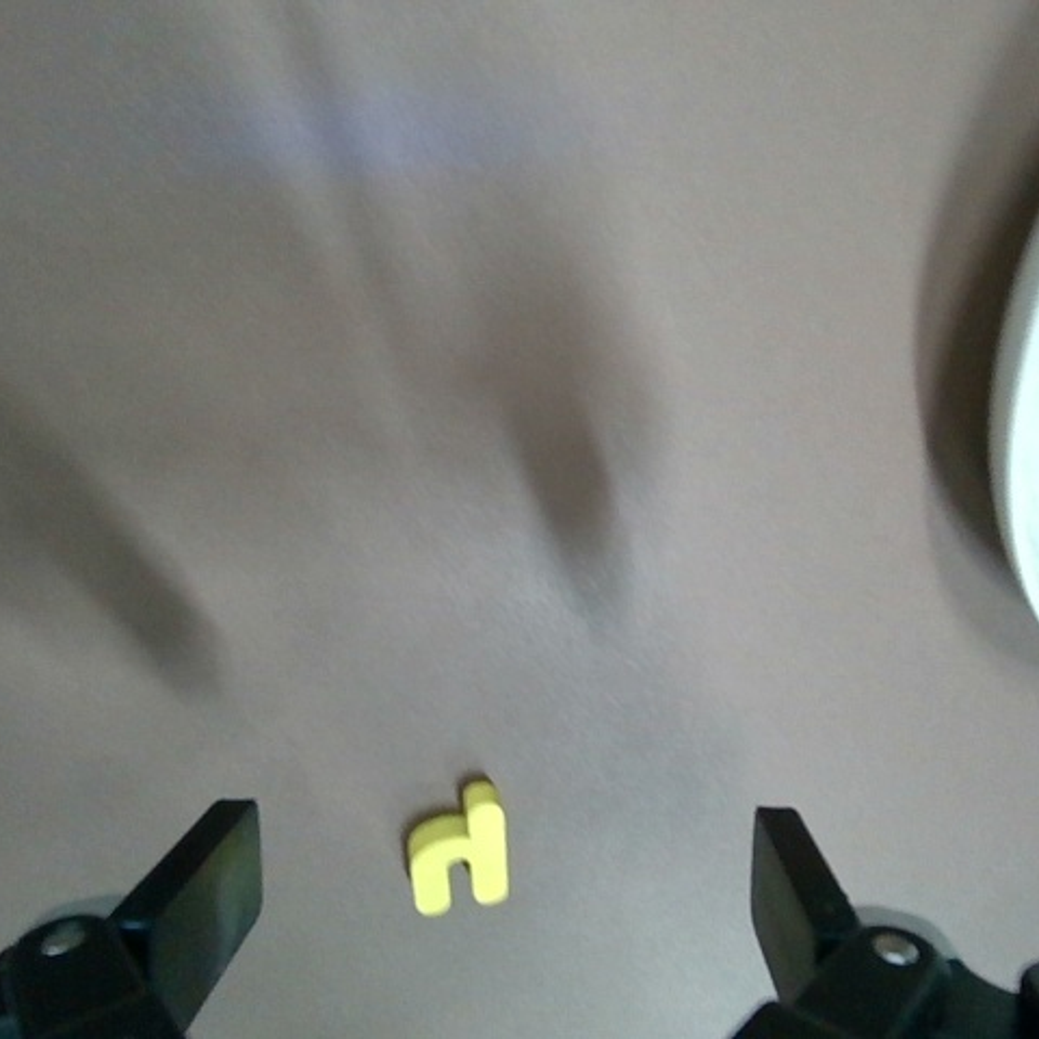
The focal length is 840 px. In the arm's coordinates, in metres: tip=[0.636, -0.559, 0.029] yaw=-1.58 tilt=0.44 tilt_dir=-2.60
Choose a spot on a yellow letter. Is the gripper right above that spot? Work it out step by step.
Yellow letter: at (470, 834)
Where the gripper would land: (478, 728)
Error right in the image ≈ -0.005 m
Error up in the image ≈ -0.024 m
Image right, in the arm's axes = (cos(yaw), sin(yaw)) = (cos(-1.58), sin(-1.58)) = (-0.009, -1.000)
Image up, in the arm's axes = (-sin(yaw), cos(yaw)) = (1.000, -0.009)
Move = error right * image right + error up * image up = -0.005 * (-0.009, -1.000) + (-0.024) * (1.000, -0.009) = (-0.024, 0.005) m
Goal = tip + move = (0.636, -0.559) + (-0.024, 0.005) = (0.612, -0.554) m
Distance to move = sqrt((-0.024)^2 + 0.005^2) = 0.025 m
Lined up (within 0.02 m)? 0.025 >= 0.02, so no
